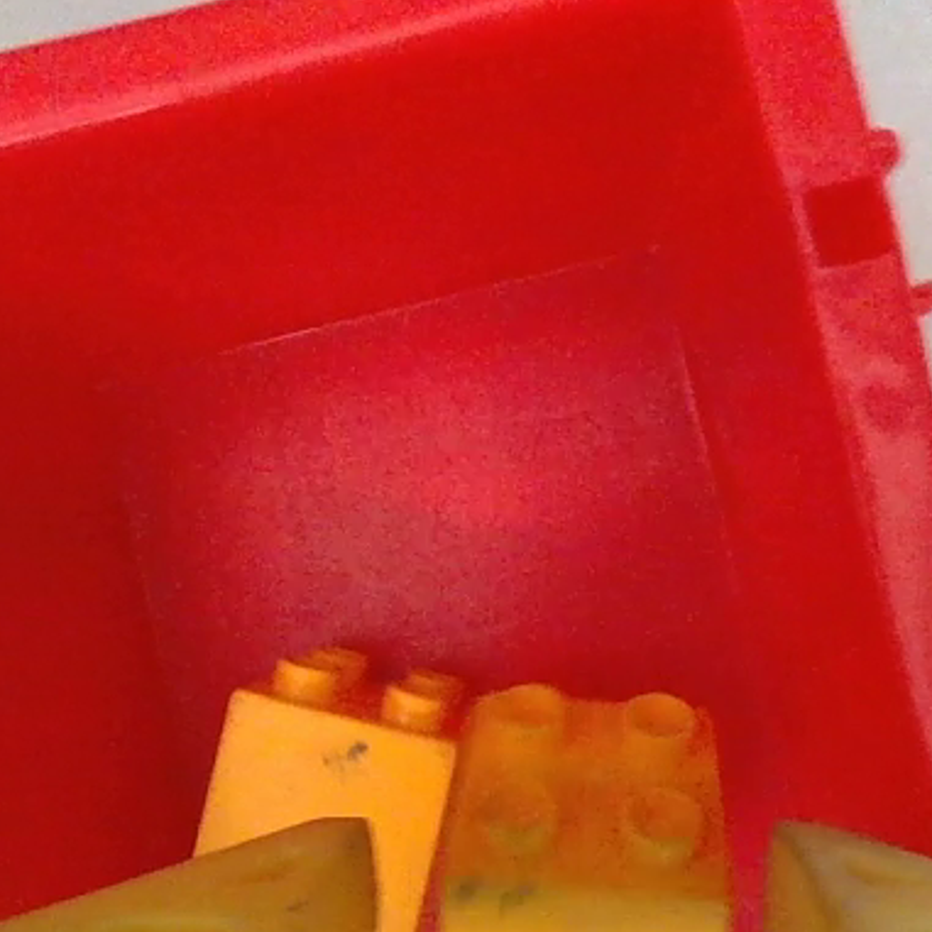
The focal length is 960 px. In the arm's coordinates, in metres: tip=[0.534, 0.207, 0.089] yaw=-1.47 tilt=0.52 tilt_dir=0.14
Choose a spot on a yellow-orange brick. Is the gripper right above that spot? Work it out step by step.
Yellow-orange brick: at (590, 891)
Going straight down, the gripper lands at: (578, 836)
Gap right in the picture ~ 0.001 m
Gap up in the picture ~ -0.005 m
Picture right, in the arm's axes = (cos(yaw), sin(yaw)) = (cos(-1.47), sin(-1.47)) = (0.101, -0.995)
Picture up, in the arm's axes = (-sin(yaw), cos(yaw)) = (0.995, 0.101)
Move = gap right * picture right + gap up * picture up = 0.001 * (0.101, -0.995) + (-0.005) * (0.995, 0.101) = (-0.005, -0.002) m
Goal = tip + move = (0.534, 0.207) + (-0.005, -0.002) = (0.529, 0.205) m
Distance to move = sqrt((-0.005)**2 + (-0.002)**2) = 0.005 m
Lined up (within 0.02 m)? 0.005 < 0.02, so yes
